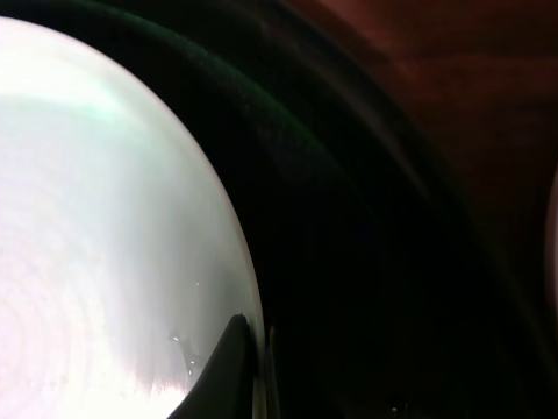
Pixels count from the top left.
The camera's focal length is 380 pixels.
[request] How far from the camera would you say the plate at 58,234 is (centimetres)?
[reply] 10.9 centimetres.
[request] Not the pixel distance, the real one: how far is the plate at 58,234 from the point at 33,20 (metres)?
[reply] 0.066 metres.
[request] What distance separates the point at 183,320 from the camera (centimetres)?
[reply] 10.5 centimetres.
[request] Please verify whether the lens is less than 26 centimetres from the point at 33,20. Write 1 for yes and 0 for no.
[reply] 1
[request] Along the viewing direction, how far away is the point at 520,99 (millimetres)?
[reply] 98 millimetres.
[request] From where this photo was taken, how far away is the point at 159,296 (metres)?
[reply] 0.107 metres.
